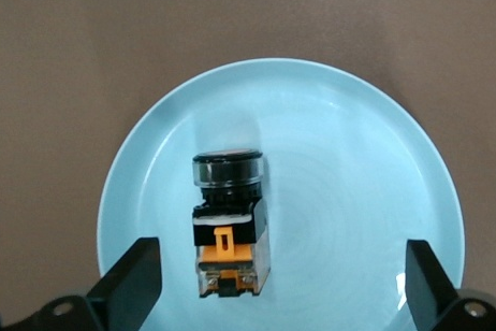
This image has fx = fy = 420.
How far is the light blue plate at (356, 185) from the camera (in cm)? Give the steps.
Actual size ≈ 18.1 cm
Edge pixels: (100, 208), (458, 208)
Size in pixels = 458 − 100 = 358 px
Depth = focal length × actual size / size in pixels = 420 × 18.1 / 358 = 21.2 cm
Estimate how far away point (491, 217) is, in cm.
21.8
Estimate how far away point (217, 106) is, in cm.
22.2
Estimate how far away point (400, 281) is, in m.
0.21
